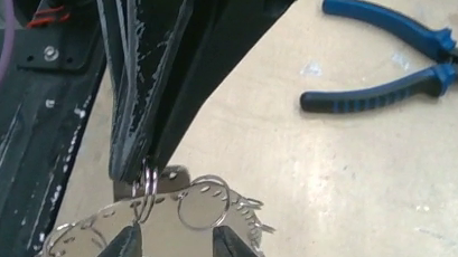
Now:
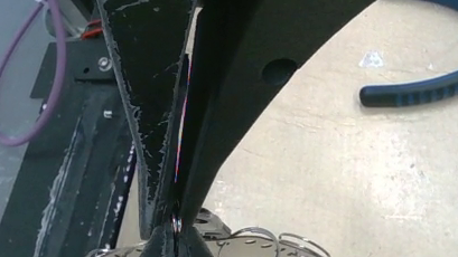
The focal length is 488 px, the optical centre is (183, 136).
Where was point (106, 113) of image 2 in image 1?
[49, 102]
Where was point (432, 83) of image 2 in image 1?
[366, 92]
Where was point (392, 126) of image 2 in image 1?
[328, 131]
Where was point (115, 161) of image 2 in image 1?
[55, 151]
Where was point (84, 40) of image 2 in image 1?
[29, 29]
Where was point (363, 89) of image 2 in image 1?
[303, 95]
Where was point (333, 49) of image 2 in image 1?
[276, 57]
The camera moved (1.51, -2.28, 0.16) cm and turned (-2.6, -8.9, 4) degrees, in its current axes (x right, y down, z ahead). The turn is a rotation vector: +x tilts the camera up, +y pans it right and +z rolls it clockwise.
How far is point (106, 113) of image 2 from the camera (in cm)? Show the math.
In image 1: (49, 102)
Lens distortion: small
Corrected for the turn = (49, 102) rotated by (2.6, 8.9, -4) degrees = (125, 88)
Parallax in y = 88 - 113 = -25 px
Pixels from centre = 88 - 136 = -48 px
Depth = (focal length · move down - pixels from centre · move ahead) / parallax = (488 · (-2.28) - (-48) · 0.16) / (-25) = (-1112.64 - (-7.68)) / (-25) = -1104.96 / (-25) = 44.2 cm
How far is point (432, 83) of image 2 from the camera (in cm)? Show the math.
In image 1: (366, 92)
Lens distortion: small
Corrected for the turn = (366, 92) rotated by (2.6, 8.9, -4) degrees = (455, 49)
Parallax in y = 49 - 83 = -34 px
Pixels from centre = 49 - 136 = -87 px
Depth = (focal length · move down - pixels from centre · move ahead) / parallax = (488 · (-2.28) - (-87) · 0.16) / (-34) = (-1112.64 - (-13.92)) / (-34) = -1098.72 / (-34) = 32.3 cm
